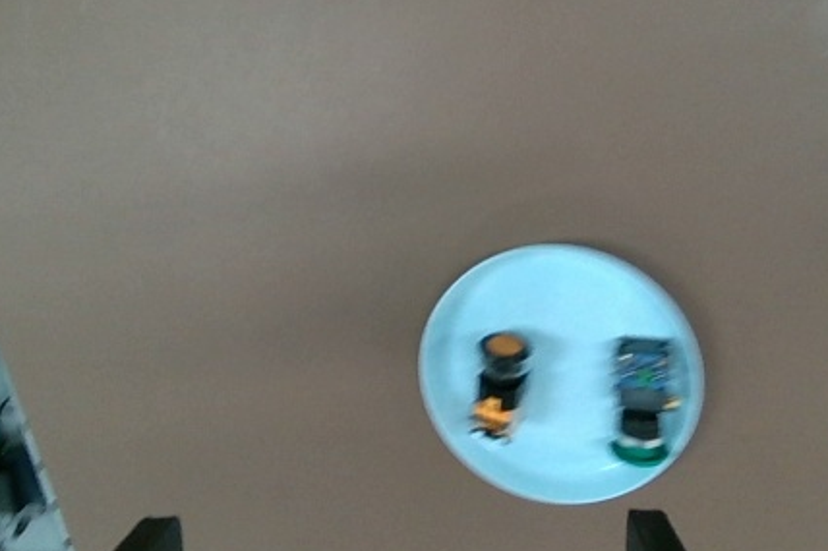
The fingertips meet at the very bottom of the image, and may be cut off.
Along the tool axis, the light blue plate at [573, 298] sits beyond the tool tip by 32.7 centimetres.
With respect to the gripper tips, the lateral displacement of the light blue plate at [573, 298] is 8.6 centimetres right.
